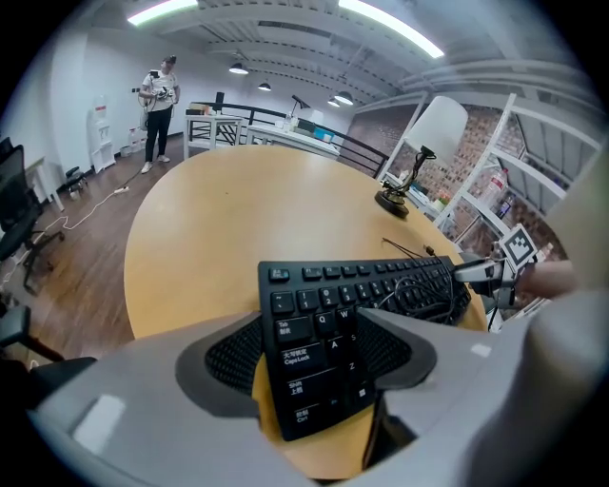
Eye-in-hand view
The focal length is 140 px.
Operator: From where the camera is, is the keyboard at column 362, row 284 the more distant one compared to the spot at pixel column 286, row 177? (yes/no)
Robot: No.
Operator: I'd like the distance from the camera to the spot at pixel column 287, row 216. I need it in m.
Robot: 0.213 meters.
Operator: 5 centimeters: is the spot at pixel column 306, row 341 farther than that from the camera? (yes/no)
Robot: Yes.
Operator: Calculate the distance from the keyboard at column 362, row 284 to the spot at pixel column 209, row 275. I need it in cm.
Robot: 13.7 centimeters.
